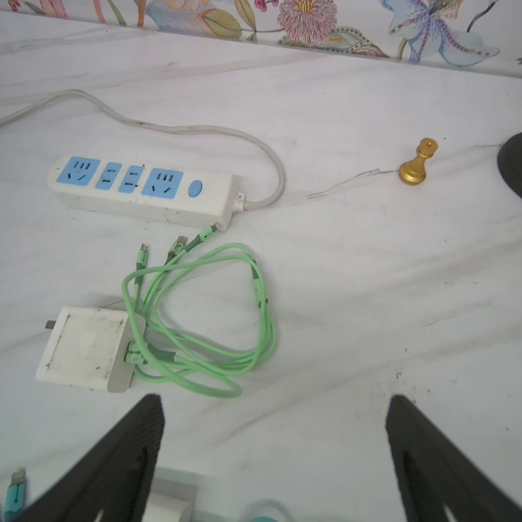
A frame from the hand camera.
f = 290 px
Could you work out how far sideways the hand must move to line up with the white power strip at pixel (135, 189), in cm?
Left by 14.4cm
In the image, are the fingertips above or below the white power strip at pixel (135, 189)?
Below
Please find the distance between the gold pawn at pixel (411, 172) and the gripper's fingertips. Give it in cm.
30.7cm
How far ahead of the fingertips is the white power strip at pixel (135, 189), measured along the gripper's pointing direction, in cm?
22.6cm
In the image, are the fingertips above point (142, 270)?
No
